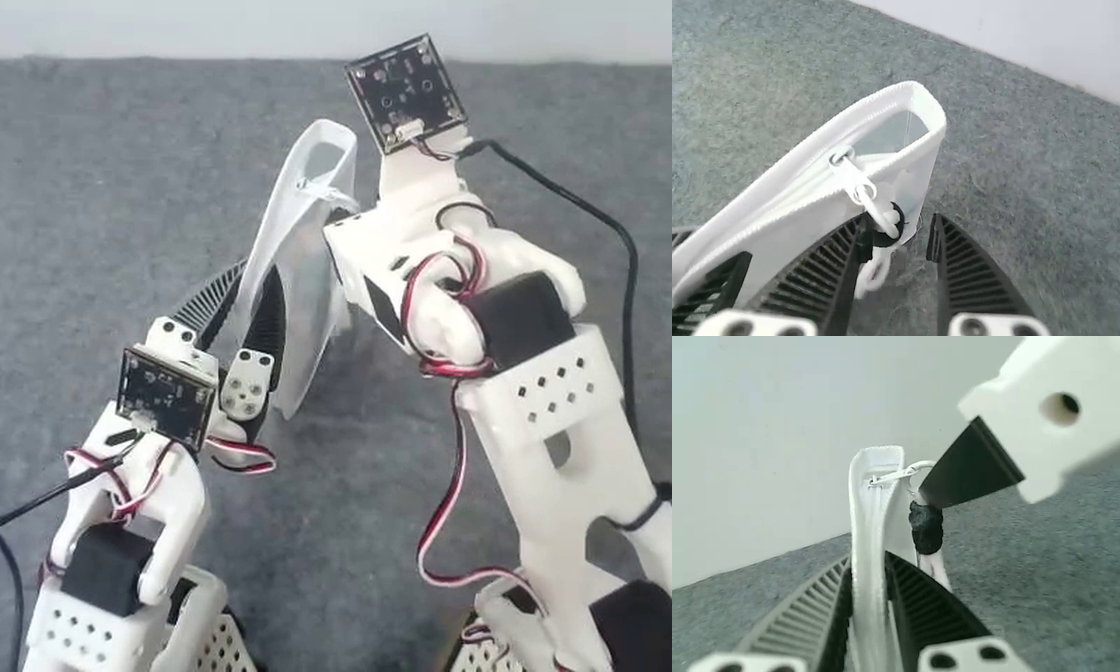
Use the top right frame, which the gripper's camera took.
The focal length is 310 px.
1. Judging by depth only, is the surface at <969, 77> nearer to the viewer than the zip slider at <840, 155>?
nope
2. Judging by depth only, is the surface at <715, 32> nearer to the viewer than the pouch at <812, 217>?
nope
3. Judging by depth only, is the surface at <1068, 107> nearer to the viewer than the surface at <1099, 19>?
nope
